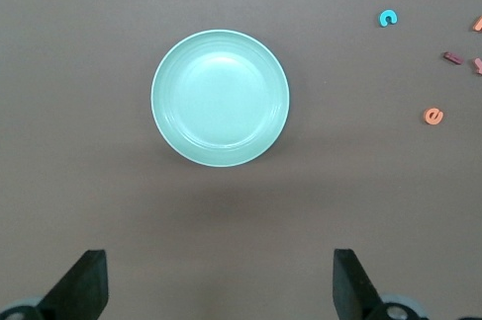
<question>For my lab report, what is the width of the green plate (meters)?</question>
<answer>0.195</answer>
<question>Camera-to-green plate range (meters)?</question>
<answer>0.567</answer>
